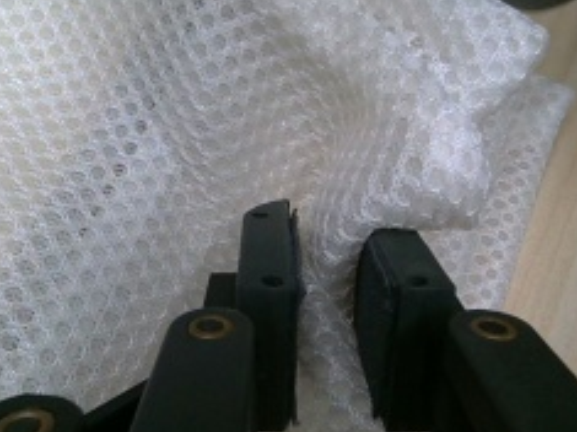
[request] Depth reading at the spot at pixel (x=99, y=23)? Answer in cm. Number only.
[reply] 11.3
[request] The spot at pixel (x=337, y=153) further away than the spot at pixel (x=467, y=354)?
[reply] yep
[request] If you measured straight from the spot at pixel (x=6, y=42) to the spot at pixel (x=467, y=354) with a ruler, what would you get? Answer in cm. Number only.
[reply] 10.9
